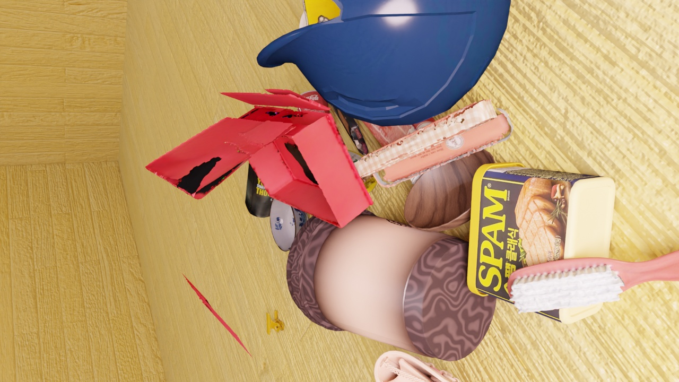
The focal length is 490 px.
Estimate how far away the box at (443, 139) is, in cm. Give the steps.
Edge pixels: (360, 176), (506, 113)
Physical size ≈ 18.2 cm
Apparent size = √((506 - 360)² + (176 - 113)²) = 159 px
Distance from the camera = focal length · physical size / apparent size = 490 · 18.2 / 159 = 56.1 cm
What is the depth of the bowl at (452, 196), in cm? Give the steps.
Edge pixels: (475, 153), (440, 231)
Physical size ≈ 9.8 cm
Apparent size = √((475 - 440)² + (231 - 153)²) = 85 px
Distance from the camera = focal length · physical size / apparent size = 490 · 9.8 / 85 = 56.5 cm
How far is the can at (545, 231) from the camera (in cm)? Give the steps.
Edge pixels: (563, 171), (563, 323)
Physical size ≈ 14.5 cm
Apparent size = 323 - 171 = 152 px
Distance from the camera = focal length · physical size / apparent size = 490 · 14.5 / 152 = 46.7 cm
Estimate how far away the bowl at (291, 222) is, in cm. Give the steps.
Edge pixels: (297, 209), (279, 248)
Physical size ≈ 8.4 cm
Apparent size = √((297 - 279)² + (248 - 209)²) = 43 px
Distance from the camera = focal length · physical size / apparent size = 490 · 8.4 / 43 = 95.7 cm
